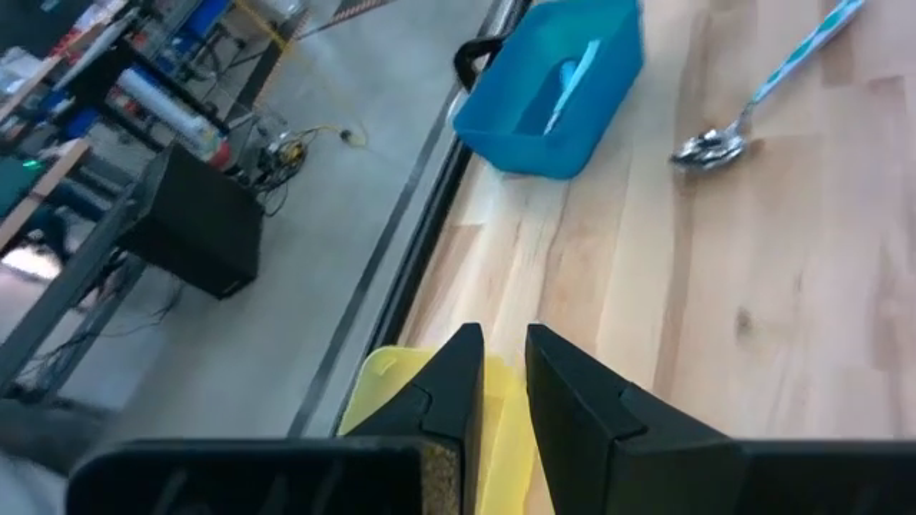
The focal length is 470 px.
(1) Measure the sideways offset of the light-blue-handled utensil near x=713, y=149 from the jaws.
Solution: Right by 18.0 cm.
(2) What left-right and up-down translation of the end effector aligns it with the blue bin near x=507, y=109, leaving depth alone?
Solution: Right by 3.7 cm and up by 4.0 cm.
(3) Relative to my gripper, is the light blue handle near x=816, y=40 on the left or the right?
Solution: Right.
(4) Robot, how far forward along the gripper's pointing direction is the light-blue-handled utensil near x=713, y=149 from your fingertips?
Solution: 26.3 cm.
(5) What's the depth of the blue bin near x=507, y=109 in this frame?
Solution: 49.5 cm.
(6) Given the gripper's current pointing direction, how far ahead of the fingertips is the light blue handle near x=816, y=40?
Solution: 30.2 cm.
